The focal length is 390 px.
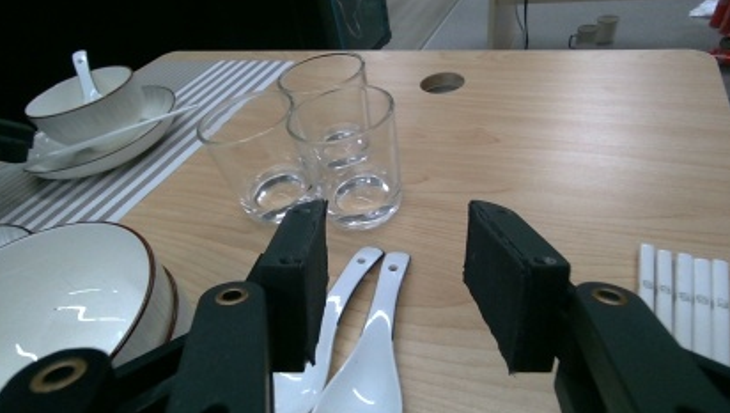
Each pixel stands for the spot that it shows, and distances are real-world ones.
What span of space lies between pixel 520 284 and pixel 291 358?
4.8 cm

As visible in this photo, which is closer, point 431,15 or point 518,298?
point 518,298

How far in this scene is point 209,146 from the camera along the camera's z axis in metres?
0.264

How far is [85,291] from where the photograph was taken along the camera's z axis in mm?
213

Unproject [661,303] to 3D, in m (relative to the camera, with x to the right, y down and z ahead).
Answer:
(0.159, 0.052, 0.204)

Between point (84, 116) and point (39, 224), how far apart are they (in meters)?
0.117

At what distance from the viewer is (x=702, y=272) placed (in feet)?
0.693

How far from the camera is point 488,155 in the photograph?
0.328 meters

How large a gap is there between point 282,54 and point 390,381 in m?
0.532

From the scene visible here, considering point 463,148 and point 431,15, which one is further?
point 431,15

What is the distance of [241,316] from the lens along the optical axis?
0.064 meters

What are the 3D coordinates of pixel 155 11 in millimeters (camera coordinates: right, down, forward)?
(-725, -673, 1319)

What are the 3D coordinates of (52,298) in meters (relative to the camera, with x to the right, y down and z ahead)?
(-0.174, 0.051, 0.211)

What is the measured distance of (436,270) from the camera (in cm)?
25.4

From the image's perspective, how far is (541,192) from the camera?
28.6 centimetres

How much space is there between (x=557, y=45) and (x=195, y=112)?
188.8 cm

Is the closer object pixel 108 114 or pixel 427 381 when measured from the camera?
pixel 427 381

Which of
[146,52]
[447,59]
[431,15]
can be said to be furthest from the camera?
[431,15]

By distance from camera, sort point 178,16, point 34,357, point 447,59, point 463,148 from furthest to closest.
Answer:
point 178,16, point 447,59, point 463,148, point 34,357

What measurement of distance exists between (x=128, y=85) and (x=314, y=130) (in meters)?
0.265

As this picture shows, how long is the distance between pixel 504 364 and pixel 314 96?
0.212 m

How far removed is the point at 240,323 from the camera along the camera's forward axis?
0.204 feet

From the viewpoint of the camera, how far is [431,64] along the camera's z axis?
1.551ft
